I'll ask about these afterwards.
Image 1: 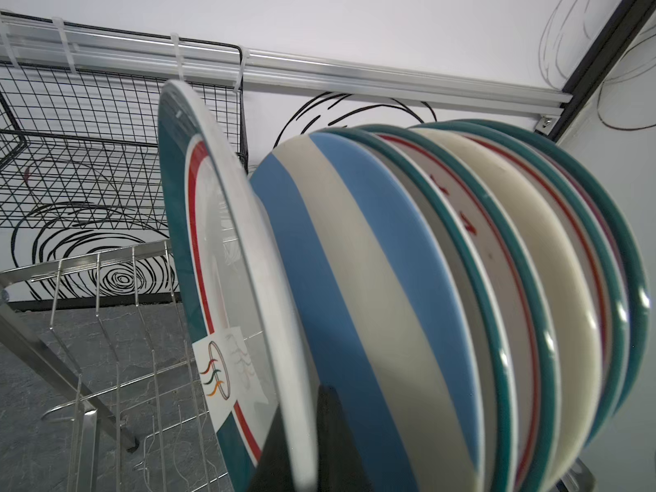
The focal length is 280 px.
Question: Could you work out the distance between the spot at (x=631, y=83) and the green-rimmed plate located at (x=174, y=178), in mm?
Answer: 618

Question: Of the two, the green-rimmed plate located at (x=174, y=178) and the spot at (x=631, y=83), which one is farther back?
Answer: spot at (x=631, y=83)

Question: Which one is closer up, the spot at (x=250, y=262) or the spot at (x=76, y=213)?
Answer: spot at (x=250, y=262)

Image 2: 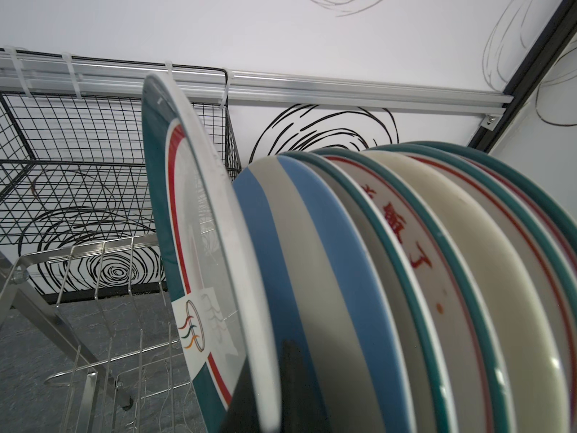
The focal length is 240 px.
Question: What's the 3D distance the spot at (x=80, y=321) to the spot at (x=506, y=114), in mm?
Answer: 907

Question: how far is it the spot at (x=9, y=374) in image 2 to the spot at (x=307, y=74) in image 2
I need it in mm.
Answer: 674

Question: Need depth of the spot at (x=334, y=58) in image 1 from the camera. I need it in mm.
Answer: 367

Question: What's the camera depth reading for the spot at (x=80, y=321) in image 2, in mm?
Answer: 453

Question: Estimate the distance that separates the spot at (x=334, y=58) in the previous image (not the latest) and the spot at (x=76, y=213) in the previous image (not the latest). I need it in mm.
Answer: 475

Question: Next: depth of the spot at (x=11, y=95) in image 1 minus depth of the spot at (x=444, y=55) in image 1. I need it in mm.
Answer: -120

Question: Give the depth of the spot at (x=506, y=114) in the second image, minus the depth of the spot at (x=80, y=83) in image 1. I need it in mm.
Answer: 190

